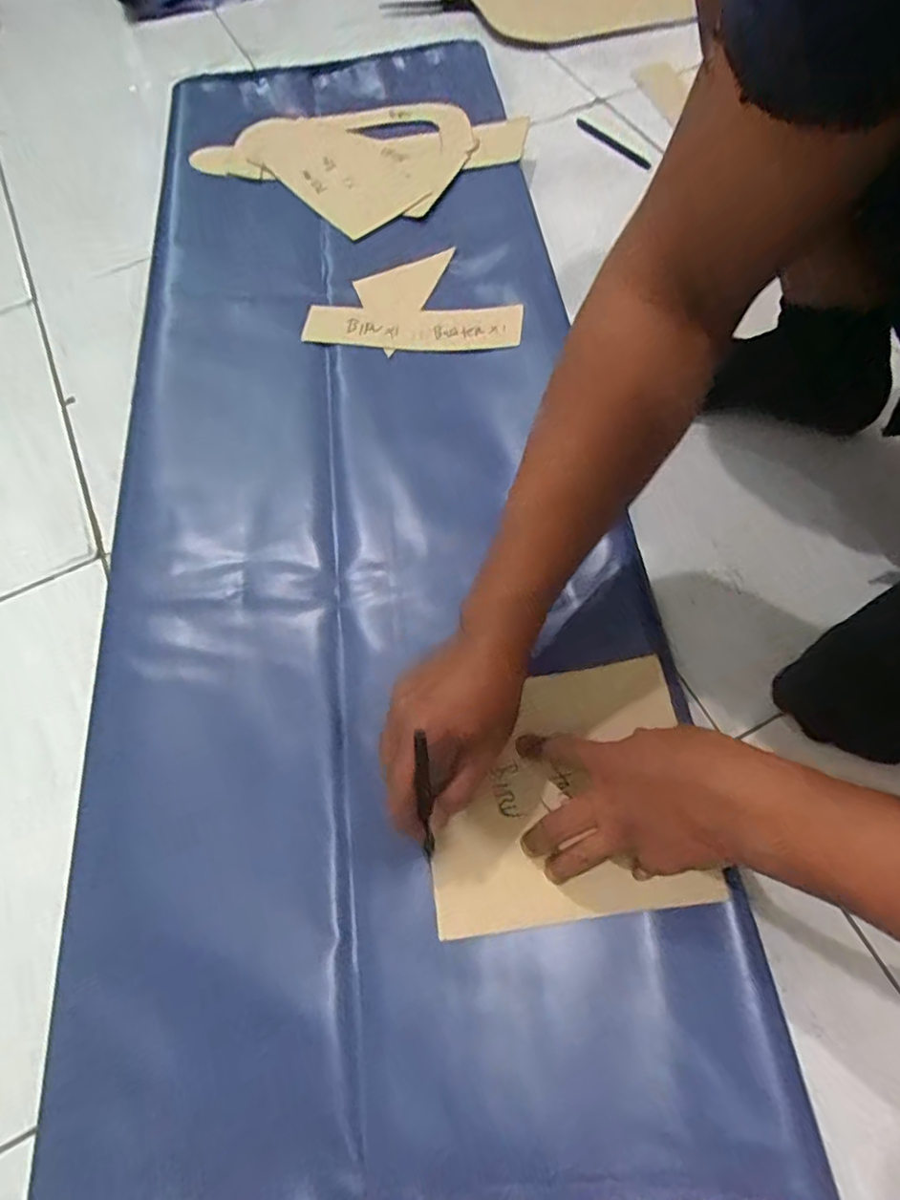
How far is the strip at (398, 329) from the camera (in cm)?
61.5
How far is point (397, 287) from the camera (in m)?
0.640
